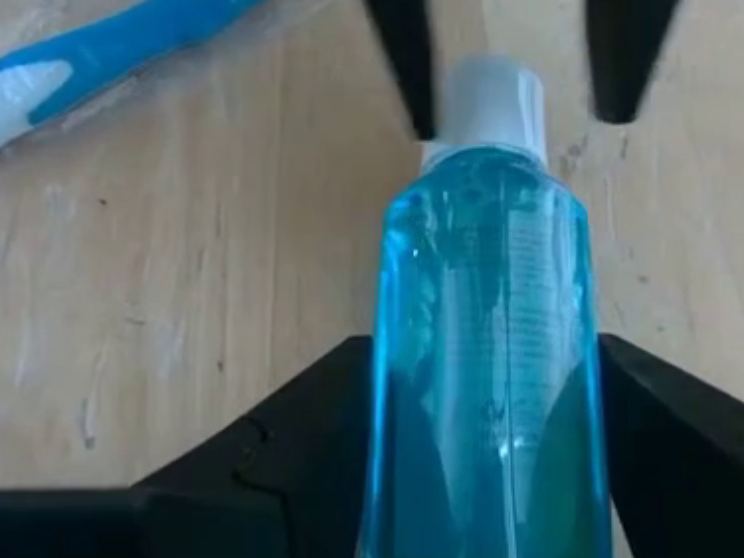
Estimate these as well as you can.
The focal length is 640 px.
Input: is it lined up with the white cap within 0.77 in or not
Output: no
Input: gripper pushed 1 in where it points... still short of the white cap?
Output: no
